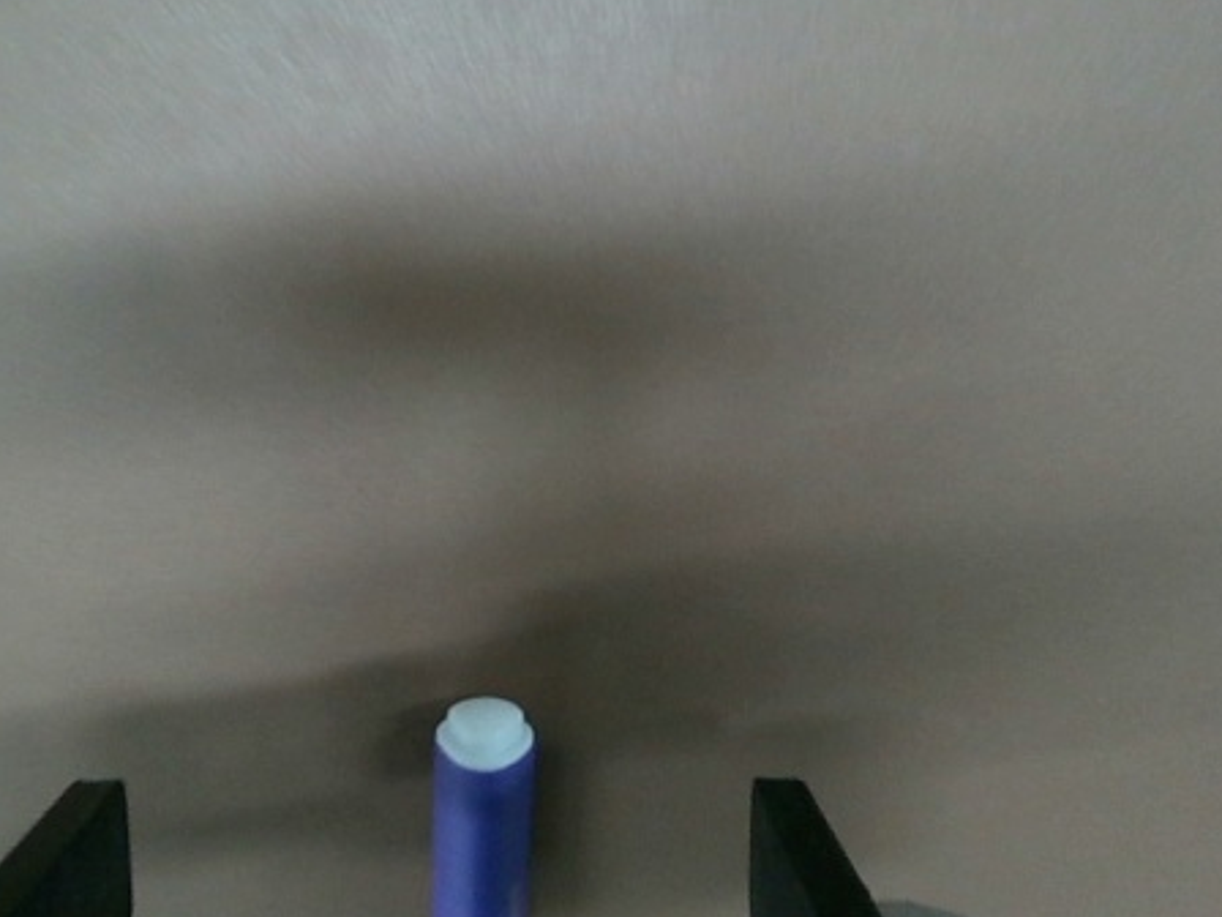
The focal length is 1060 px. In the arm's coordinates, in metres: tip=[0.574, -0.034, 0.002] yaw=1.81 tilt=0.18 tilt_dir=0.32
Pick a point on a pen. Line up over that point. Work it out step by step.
Pen: pixel (481, 882)
Where the gripper would land: (441, 804)
Error right in the picture ≈ 0.006 m
Error up in the picture ≈ -0.013 m
Picture right, in the arm's axes = (cos(yaw), sin(yaw)) = (cos(1.81), sin(1.81)) = (-0.237, 0.972)
Picture up, in the arm's axes = (-sin(yaw), cos(yaw)) = (-0.972, -0.237)
Move = error right × picture right + error up × picture up = 0.006 × (-0.237, 0.972) + (-0.013) × (-0.972, -0.237) = (0.011, 0.009) m
New position = tip + move = (0.574, -0.034) + (0.011, 0.009) = (0.585, -0.025) m
Length of the move = √(0.011² + 0.009²) = 0.014 m
Lined up already (within 0.02 m)? 0.014 < 0.02, so yes
